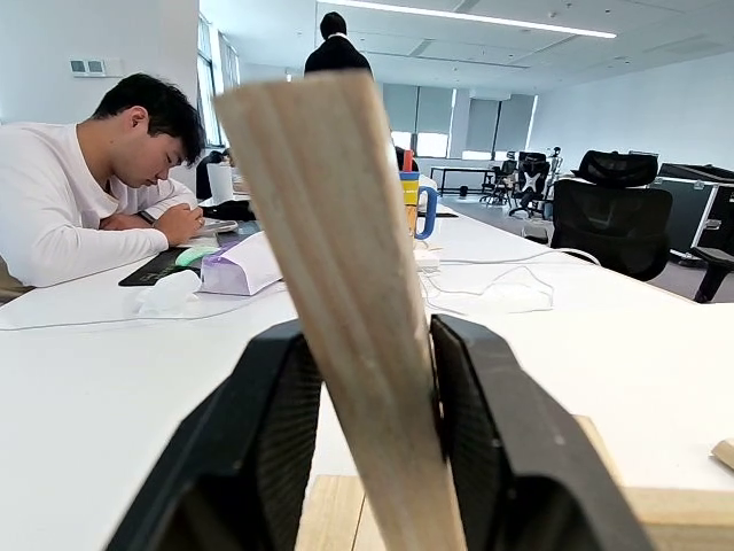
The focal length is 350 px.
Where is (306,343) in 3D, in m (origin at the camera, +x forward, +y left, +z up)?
(0.077, 0.015, -0.010)

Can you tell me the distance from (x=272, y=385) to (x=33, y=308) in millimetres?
665

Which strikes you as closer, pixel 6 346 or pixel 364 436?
pixel 364 436

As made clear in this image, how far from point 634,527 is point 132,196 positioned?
123.7 centimetres

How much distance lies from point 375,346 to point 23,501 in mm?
321

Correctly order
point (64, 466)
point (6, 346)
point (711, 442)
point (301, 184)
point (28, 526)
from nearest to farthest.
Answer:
1. point (301, 184)
2. point (28, 526)
3. point (64, 466)
4. point (711, 442)
5. point (6, 346)

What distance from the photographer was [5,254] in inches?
22.75

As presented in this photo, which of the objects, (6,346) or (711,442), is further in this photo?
(6,346)

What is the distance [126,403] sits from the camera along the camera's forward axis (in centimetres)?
33.4

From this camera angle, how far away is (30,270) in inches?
22.52

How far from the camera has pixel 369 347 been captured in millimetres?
71

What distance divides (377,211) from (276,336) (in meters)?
0.035

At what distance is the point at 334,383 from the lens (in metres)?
0.075

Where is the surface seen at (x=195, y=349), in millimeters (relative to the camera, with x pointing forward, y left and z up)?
(430, 221, -60)

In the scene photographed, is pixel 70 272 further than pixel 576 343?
Yes

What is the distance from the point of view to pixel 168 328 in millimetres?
475

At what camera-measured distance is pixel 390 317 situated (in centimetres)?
6.9

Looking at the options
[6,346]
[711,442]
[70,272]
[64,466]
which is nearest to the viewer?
[64,466]

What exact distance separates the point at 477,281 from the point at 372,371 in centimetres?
67.5

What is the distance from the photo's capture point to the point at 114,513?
9.12 inches

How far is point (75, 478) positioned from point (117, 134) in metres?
0.870

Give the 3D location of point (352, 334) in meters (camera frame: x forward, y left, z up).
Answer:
(0.070, 0.004, -0.007)

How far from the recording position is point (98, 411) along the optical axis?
0.322 m
